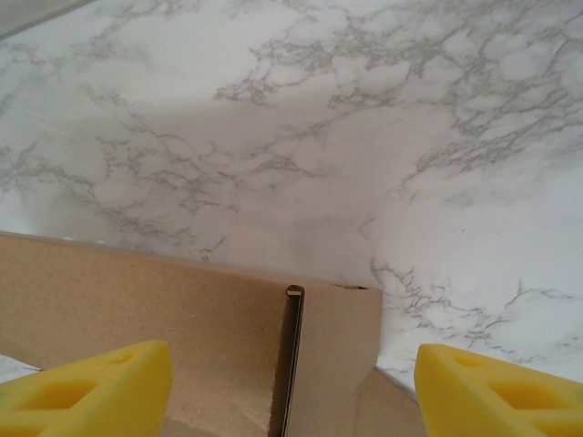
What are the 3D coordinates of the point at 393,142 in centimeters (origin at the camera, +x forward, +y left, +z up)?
(26.8, -7.7, 5.9)

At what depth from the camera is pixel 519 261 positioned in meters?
0.225

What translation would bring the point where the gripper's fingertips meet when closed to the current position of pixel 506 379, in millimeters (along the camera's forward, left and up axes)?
(-23, -42, 5)

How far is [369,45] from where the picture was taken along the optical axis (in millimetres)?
289

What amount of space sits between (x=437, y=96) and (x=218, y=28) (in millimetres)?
226

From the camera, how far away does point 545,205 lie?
0.225m

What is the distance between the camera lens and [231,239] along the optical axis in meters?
0.307

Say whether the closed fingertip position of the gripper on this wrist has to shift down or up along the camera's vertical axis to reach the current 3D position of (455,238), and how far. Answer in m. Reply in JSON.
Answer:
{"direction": "up", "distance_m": 0.024}

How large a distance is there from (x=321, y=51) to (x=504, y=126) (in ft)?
0.515

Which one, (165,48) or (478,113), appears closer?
(478,113)

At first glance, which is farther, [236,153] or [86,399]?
[236,153]

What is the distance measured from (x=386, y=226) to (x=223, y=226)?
0.139m

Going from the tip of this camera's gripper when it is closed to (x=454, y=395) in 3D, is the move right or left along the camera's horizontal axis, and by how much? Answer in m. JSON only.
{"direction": "right", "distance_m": 0.033}

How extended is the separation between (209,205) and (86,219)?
155mm

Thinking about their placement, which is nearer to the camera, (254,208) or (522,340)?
(522,340)

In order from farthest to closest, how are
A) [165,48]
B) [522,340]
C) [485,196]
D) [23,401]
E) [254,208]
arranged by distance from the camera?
[165,48]
[254,208]
[485,196]
[522,340]
[23,401]

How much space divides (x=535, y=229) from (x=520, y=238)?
10 millimetres

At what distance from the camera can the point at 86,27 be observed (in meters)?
0.436

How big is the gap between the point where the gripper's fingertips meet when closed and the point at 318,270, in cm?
18.2

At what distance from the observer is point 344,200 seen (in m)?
0.275

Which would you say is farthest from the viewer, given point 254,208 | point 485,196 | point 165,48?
point 165,48

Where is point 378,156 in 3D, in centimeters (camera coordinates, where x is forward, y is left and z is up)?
(27.1, -6.6, 4.9)

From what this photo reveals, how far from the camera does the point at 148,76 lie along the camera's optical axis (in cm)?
38.0

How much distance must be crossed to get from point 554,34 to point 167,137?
1.064 ft

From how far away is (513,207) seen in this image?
0.758ft

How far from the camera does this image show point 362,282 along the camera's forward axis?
260 millimetres

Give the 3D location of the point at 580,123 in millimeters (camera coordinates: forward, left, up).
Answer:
(224, -183, 62)
